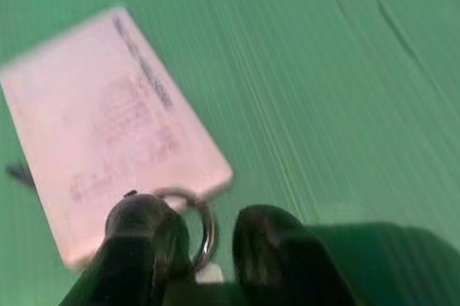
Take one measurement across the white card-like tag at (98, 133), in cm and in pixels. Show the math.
Physical span: about 5.2 cm
Endpoints: (31, 169), (179, 91)
Apparent span = sqrt((179 - 31)^2 + (169 - 91)^2) = 167 px
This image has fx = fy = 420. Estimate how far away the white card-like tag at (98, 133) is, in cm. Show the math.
Distance from the camera = focal length * physical span / apparent span = 420 * 5.2 / 167 = 13.1 cm
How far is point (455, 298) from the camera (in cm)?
10.1
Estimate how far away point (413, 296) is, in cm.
10.3
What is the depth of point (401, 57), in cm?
12.5
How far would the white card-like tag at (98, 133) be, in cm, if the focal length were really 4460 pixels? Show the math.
Distance from the camera = focal length * physical span / apparent span = 4460 * 5.2 / 167 = 138.9 cm
